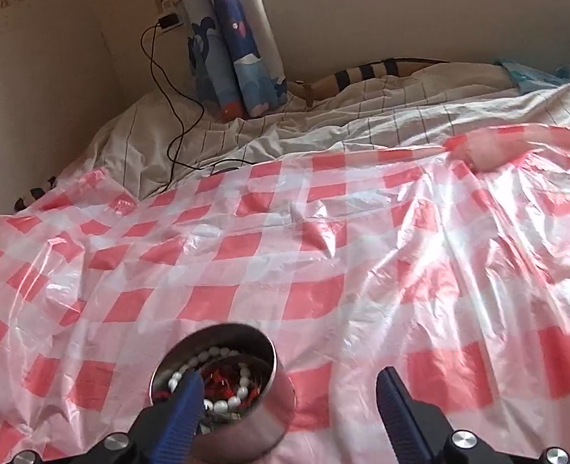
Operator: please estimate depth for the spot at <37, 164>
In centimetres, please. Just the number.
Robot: 74.2
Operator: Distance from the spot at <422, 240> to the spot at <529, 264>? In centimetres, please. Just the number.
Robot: 11.6
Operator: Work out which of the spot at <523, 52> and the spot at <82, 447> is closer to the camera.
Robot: spot at <82, 447>
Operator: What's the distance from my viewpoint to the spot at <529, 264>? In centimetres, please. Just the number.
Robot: 24.1
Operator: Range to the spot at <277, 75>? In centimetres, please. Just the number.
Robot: 88.3
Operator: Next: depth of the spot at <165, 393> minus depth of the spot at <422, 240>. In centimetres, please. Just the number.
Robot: -11.5
